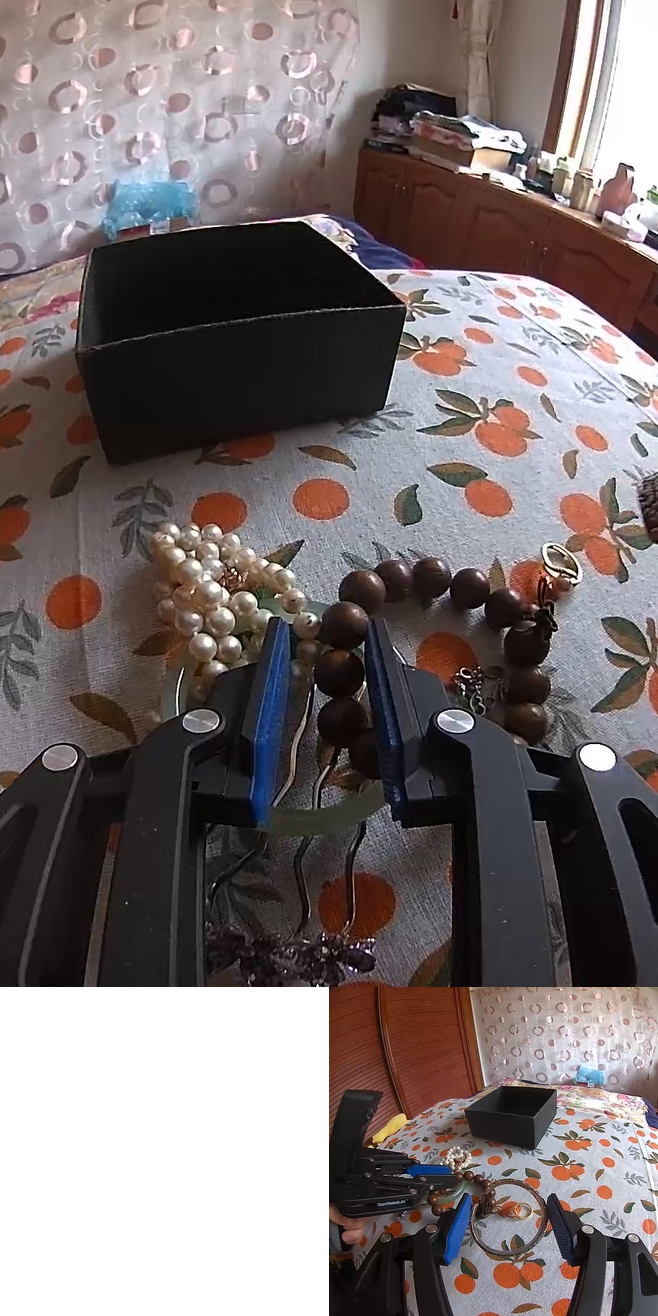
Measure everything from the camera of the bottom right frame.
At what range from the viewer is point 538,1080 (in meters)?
1.97

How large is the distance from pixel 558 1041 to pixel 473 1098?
4.327 ft

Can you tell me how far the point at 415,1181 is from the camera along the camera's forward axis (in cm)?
15.1

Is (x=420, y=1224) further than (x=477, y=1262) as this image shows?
Yes

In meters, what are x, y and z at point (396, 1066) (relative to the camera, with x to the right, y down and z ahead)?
(-0.581, -0.499, 0.744)

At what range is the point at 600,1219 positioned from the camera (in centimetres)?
13.6

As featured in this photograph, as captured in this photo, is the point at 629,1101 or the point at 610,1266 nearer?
the point at 610,1266

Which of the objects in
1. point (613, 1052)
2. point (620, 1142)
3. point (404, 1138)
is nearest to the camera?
point (620, 1142)

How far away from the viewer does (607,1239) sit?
0.200 ft

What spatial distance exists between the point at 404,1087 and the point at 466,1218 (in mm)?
1007

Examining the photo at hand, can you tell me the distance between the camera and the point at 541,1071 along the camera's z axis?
1882mm

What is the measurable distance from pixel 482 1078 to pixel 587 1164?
2.41 metres

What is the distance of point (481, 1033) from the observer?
1.88 meters

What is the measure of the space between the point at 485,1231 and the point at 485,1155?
0.13 meters

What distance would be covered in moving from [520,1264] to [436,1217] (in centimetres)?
11.4

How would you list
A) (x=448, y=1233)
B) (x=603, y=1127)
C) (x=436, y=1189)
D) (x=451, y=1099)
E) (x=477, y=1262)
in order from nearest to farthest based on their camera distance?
1. (x=448, y=1233)
2. (x=477, y=1262)
3. (x=436, y=1189)
4. (x=603, y=1127)
5. (x=451, y=1099)

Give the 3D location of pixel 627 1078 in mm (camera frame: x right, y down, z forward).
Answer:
(1536, -892, 1281)

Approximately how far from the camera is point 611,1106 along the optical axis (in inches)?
35.07

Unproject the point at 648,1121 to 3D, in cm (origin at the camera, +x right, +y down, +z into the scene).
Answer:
(100.9, -21.8, 70.2)

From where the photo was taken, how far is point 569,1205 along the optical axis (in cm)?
16.0

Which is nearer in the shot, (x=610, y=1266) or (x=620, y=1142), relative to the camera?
(x=610, y=1266)

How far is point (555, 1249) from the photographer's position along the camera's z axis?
0.416 ft

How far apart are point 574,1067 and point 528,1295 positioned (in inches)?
84.94
